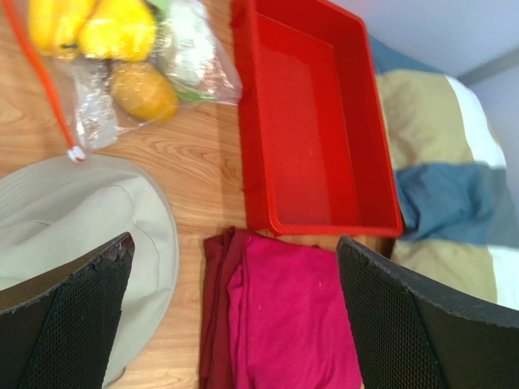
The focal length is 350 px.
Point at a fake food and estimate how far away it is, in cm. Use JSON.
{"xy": [117, 48], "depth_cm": 38.0}
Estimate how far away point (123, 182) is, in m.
0.413
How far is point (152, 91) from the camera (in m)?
0.411
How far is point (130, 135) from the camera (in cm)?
45.4
